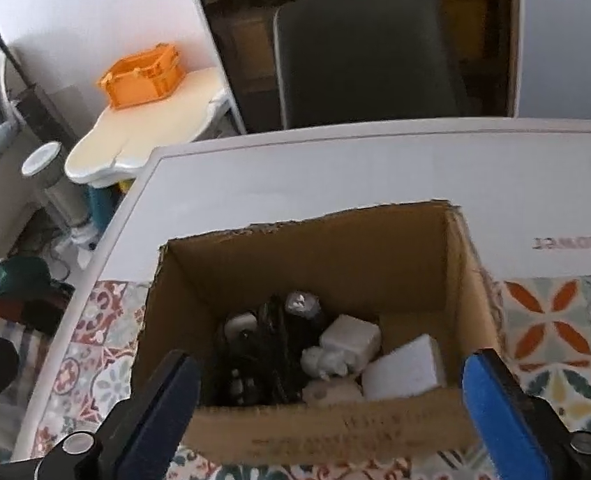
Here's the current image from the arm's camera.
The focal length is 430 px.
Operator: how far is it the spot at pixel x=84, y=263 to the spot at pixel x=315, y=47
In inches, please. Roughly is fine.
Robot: 55 inches
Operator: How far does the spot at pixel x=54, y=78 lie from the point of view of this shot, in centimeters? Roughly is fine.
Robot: 173 centimeters
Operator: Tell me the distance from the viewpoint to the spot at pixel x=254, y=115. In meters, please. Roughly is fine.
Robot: 1.37 meters
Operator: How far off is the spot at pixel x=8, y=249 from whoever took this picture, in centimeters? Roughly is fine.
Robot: 173 centimeters
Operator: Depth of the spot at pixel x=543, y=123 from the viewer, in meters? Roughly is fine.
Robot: 0.56 meters
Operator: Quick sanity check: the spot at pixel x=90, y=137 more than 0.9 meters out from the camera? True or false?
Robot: true
